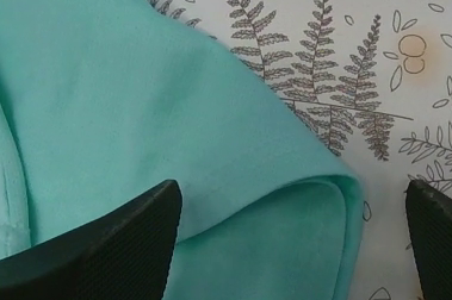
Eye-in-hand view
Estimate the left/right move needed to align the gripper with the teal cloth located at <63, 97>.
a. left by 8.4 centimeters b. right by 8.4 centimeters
a. left by 8.4 centimeters
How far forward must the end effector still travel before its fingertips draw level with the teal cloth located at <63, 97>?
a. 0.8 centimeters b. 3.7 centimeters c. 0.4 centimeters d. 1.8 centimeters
b. 3.7 centimeters
